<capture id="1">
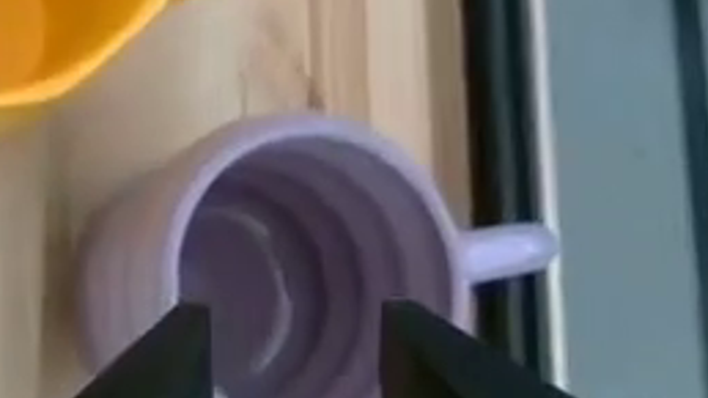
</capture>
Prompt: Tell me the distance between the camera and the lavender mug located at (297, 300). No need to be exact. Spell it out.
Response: twenty-nine centimetres

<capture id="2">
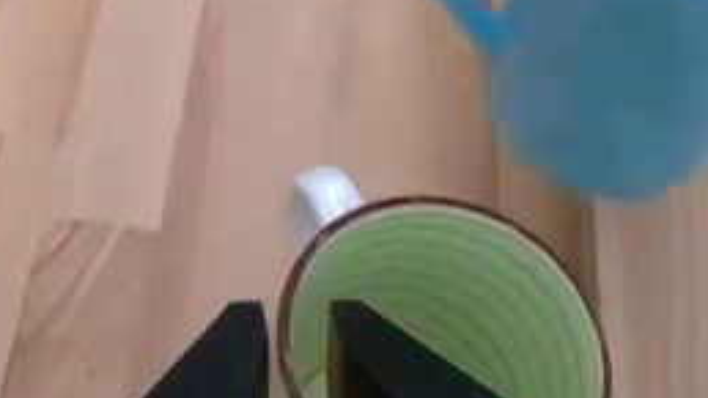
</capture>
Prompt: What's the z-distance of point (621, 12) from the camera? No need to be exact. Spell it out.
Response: twenty-three centimetres

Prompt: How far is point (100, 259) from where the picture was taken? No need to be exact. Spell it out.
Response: thirty-four centimetres

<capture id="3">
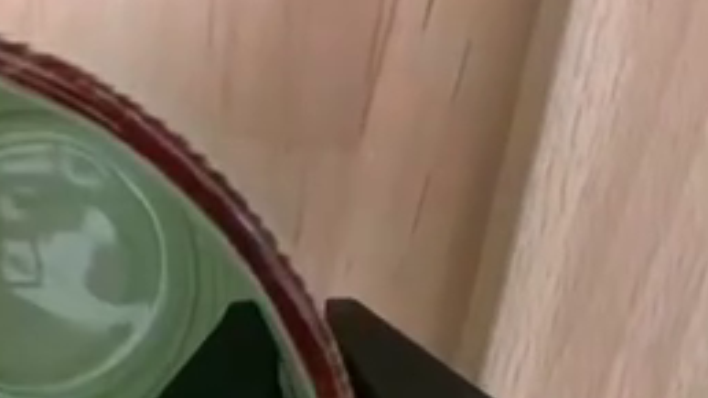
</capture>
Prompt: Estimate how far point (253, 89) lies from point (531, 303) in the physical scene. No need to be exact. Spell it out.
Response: seven centimetres

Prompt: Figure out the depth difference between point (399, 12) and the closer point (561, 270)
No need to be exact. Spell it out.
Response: three centimetres

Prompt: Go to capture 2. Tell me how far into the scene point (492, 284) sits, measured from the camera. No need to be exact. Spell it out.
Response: twenty-seven centimetres

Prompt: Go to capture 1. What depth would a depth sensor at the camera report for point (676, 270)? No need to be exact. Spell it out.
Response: one hundred fifty-one centimetres

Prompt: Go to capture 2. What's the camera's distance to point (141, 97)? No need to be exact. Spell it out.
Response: thirty-eight centimetres

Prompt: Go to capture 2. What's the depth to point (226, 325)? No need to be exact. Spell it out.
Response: ten centimetres

